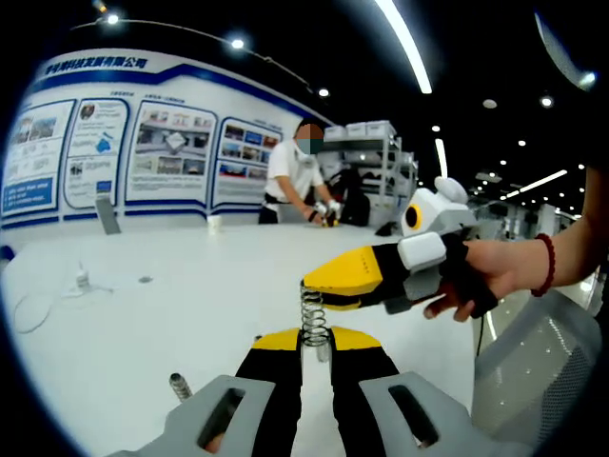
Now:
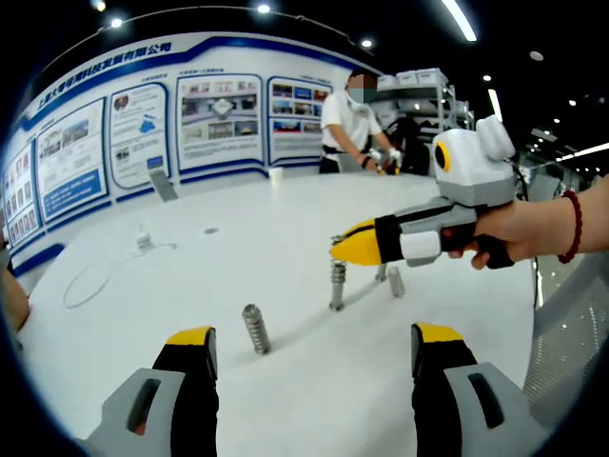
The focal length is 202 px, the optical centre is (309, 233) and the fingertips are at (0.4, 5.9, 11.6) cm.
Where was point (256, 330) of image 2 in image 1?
[184, 396]
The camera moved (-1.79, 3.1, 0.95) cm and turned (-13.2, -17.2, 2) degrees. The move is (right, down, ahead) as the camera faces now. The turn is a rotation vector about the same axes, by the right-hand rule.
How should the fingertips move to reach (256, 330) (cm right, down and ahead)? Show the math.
In image 1: (184, 396)
Lens distortion: too large to triangulate
Depth ≈ 15.0 cm
Right of the camera ≈ -4.4 cm
Down from the camera ≈ 8.1 cm
Offset = (right, down, depth) - fingertips = (-4.4, 8.1, 15.0) - (0.4, 5.9, 11.6) = (-4.8, 2.2, 3.4) cm
Would the fingertips close on that exact spot? no
